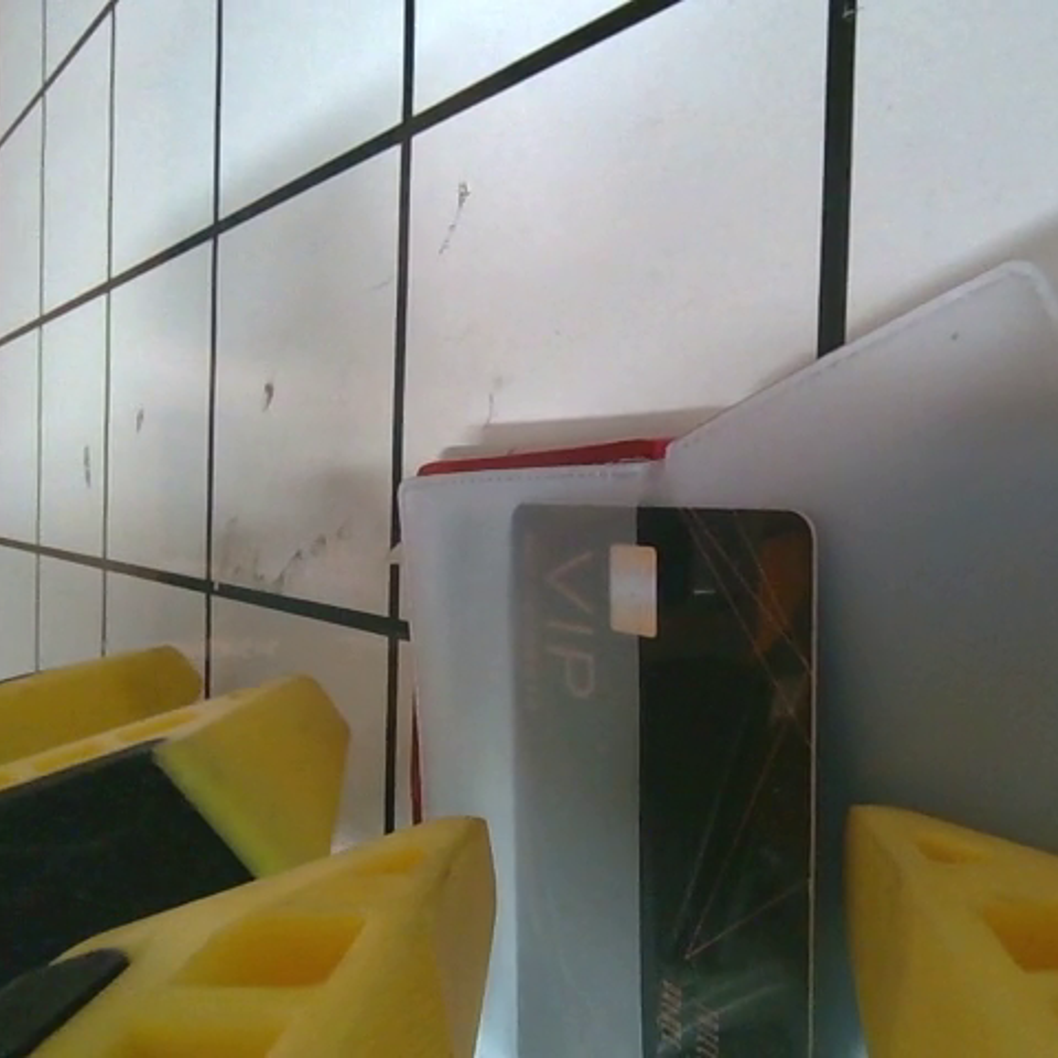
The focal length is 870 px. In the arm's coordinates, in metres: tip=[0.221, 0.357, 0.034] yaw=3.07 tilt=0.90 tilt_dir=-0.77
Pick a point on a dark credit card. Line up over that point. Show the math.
Dark credit card: pixel (704, 728)
Going straight down, the gripper lands at: (731, 838)
Error right in the image: about -0.003 m
Error up in the image: about 0.013 m
Image right, in the arm's axes = (cos(yaw), sin(yaw)) = (cos(3.07), sin(3.07)) = (-0.997, 0.072)
Image up, in the arm's axes = (-sin(yaw), cos(yaw)) = (-0.072, -0.997)
Move = error right * image right + error up * image up = -0.003 * (-0.997, 0.072) + 0.013 * (-0.072, -0.997) = (0.002, -0.013) m
New position = tip + move = (0.221, 0.357) + (0.002, -0.013) = (0.223, 0.344) m
Distance to move = sqrt(0.002^2 + (-0.013)^2) = 0.013 m
Lined up to begin with (within 0.02 m)? 0.013 < 0.02, so yes
